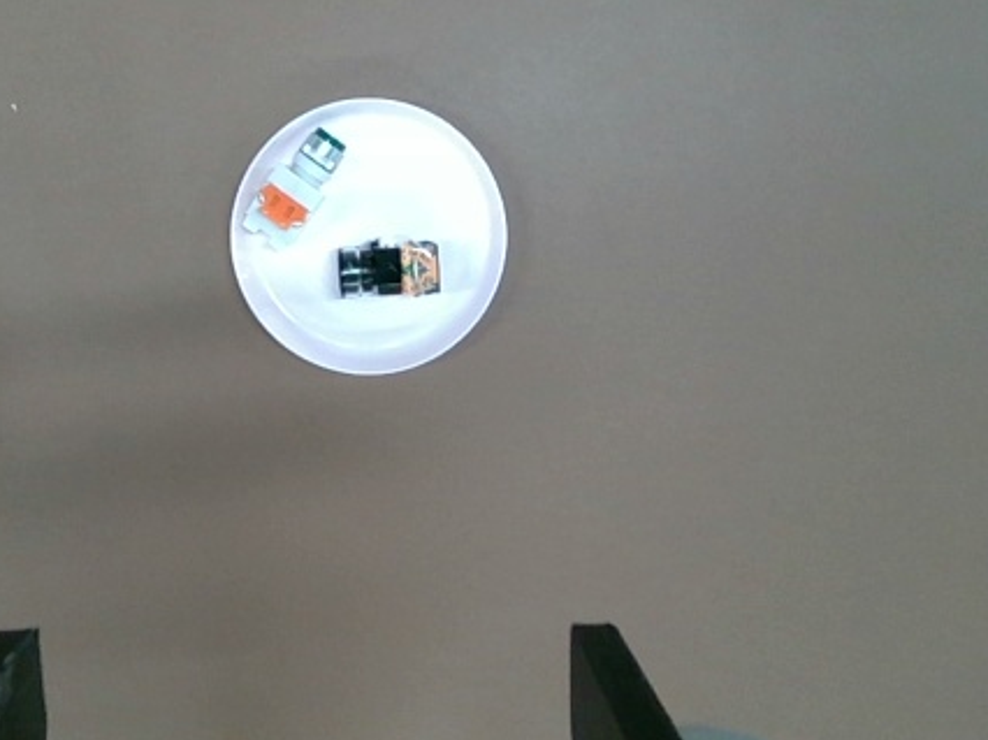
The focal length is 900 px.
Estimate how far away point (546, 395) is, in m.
0.632
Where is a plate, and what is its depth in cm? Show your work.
Pixel: (413, 179)
Endpoints: (271, 334), (464, 140)
Apparent span = sqrt((464 - 271)**2 + (334 - 140)**2) = 274 px
Real span ~ 18.5 cm
Depth = focal length * real span / apparent span = 900 * 18.5 / 274 = 60.8 cm
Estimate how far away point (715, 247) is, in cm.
61.2
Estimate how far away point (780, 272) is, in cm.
61.3
